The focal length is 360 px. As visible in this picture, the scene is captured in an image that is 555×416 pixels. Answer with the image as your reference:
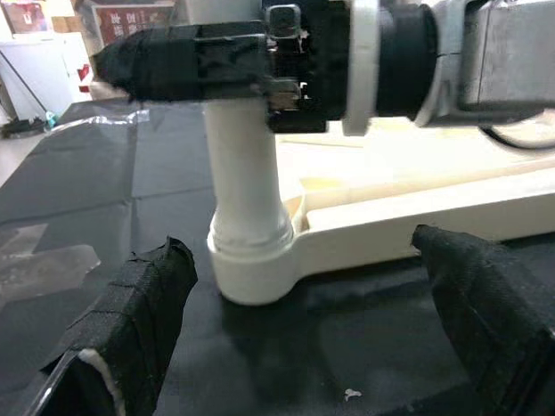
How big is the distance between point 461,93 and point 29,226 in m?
0.347

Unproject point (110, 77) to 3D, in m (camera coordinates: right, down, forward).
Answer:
(-0.066, -0.051, 0.144)

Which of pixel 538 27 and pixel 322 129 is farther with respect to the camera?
pixel 322 129

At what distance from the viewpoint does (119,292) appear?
0.071 m

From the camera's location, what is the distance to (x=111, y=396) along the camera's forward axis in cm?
6.2

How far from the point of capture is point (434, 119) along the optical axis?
0.149 metres

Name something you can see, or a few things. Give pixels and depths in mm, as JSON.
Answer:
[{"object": "socket", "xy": [253, 263], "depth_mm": 210}]

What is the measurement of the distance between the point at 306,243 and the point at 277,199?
3.8 cm

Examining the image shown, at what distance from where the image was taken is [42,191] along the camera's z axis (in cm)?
38.8

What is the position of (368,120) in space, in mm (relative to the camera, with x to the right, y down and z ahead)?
(38, -36, 152)

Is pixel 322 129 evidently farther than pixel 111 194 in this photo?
No

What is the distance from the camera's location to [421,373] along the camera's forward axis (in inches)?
6.97

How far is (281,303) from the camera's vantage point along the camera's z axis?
0.225 m

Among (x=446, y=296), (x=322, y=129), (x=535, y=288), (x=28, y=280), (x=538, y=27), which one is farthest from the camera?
(x=28, y=280)

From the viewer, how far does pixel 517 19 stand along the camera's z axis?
12.2 cm

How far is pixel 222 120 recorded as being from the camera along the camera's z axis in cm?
17.2

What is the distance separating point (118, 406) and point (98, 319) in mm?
16
